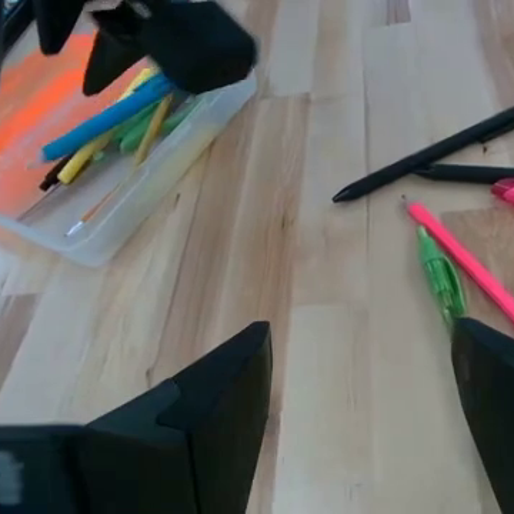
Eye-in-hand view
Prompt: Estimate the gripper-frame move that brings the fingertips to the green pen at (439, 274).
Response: 2.0 inches to the right; 1.3 inches down; 5.1 inches forward

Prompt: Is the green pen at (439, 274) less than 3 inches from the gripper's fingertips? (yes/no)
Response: No

